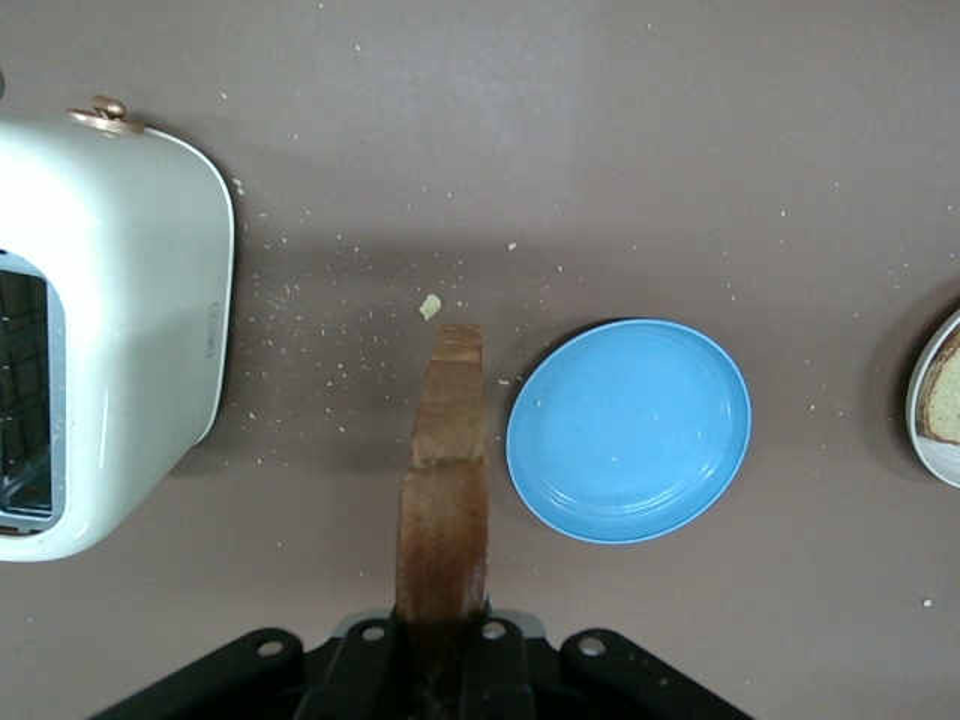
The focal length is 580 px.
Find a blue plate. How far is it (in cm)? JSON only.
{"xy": [627, 431], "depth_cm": 47.8}
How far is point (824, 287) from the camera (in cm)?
45.4
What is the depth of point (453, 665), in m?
0.12
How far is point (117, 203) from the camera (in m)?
0.28
